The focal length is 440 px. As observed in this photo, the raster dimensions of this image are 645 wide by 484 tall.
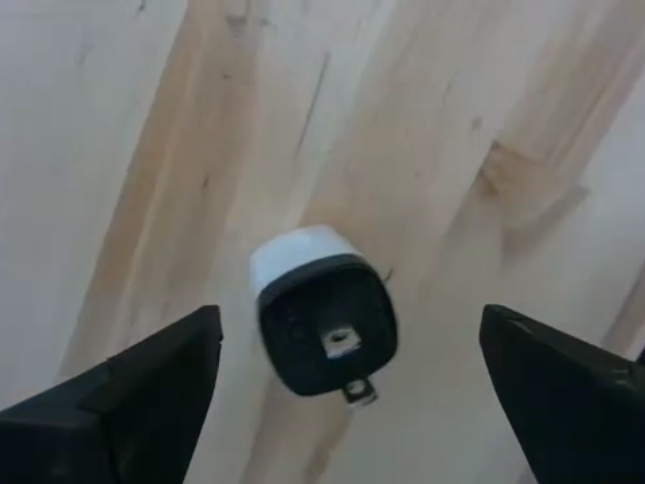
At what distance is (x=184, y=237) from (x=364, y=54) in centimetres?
6.8

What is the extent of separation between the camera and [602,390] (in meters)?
0.068

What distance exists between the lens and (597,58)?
128 mm

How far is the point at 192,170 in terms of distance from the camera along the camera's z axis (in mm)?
114

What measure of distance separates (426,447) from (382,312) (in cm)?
8.7

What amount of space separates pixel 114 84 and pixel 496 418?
16.6 centimetres

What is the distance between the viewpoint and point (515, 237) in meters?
0.140

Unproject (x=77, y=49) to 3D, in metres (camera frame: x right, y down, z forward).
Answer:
(-0.057, -0.045, 0.100)

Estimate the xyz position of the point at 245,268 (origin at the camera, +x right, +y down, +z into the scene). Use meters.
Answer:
(-0.022, 0.008, 0.124)

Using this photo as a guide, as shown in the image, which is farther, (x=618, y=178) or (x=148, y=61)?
(x=618, y=178)

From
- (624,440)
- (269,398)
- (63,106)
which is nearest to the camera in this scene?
(624,440)

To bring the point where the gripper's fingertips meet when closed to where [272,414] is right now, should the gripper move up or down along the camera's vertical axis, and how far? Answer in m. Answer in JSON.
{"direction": "down", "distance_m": 0.036}

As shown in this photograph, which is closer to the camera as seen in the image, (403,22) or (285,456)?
(403,22)

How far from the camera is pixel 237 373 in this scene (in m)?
0.134

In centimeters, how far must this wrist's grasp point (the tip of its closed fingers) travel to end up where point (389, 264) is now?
3.0

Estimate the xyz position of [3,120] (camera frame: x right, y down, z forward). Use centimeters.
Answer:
(-7.6, -2.9, 10.1)

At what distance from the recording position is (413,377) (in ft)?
0.486

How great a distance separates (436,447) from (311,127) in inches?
4.85

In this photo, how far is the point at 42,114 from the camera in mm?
103

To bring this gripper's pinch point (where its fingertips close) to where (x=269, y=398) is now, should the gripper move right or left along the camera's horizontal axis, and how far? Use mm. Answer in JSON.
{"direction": "left", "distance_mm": 25}

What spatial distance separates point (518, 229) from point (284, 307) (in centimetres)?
8.5

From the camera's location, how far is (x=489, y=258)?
0.462ft

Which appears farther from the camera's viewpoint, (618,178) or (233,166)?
(618,178)

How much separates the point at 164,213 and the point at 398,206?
0.216ft

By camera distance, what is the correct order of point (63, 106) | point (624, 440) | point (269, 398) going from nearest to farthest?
point (624, 440), point (63, 106), point (269, 398)

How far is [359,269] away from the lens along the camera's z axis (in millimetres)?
98

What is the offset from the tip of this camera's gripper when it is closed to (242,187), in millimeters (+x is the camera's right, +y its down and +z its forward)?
(-30, -35, 8)
